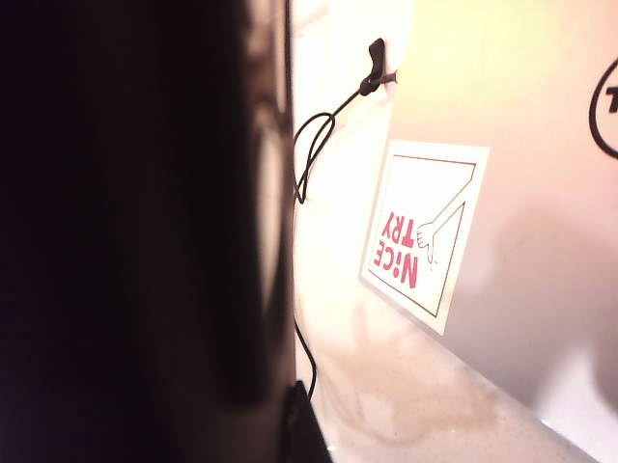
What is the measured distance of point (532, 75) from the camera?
7.04 inches

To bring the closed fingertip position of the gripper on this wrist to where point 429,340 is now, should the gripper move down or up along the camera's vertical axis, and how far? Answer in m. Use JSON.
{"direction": "down", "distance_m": 0.026}

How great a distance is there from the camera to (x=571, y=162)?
0.16 m

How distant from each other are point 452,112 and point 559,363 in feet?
0.42

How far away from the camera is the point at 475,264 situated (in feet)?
0.65

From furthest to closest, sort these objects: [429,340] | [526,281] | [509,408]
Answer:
[429,340]
[509,408]
[526,281]

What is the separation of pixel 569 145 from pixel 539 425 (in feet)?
0.37

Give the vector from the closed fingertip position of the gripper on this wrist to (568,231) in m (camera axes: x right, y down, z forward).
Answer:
(0.098, -0.037, 0.060)

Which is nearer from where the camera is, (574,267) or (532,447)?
(574,267)

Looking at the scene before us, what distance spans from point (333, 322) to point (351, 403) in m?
0.07

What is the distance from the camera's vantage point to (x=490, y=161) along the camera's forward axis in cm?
19.5

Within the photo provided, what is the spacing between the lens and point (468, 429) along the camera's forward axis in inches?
8.56

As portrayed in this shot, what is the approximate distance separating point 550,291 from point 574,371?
1.10 inches

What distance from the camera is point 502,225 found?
0.18 metres

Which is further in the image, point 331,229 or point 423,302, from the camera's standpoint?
point 331,229

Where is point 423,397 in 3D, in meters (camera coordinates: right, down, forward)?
(0.062, 0.096, 0.253)

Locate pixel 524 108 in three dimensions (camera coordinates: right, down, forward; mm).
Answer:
(86, -50, 181)

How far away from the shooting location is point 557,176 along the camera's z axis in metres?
0.16

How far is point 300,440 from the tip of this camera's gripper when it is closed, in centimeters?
1.8

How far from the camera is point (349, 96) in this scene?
15.82 inches

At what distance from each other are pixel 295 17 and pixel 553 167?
0.52 m

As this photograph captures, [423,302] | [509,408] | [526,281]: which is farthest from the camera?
[423,302]

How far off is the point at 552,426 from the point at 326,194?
29.7 centimetres

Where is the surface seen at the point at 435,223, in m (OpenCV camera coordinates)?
(0.063, -0.003, 0.226)

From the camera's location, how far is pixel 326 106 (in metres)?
0.45
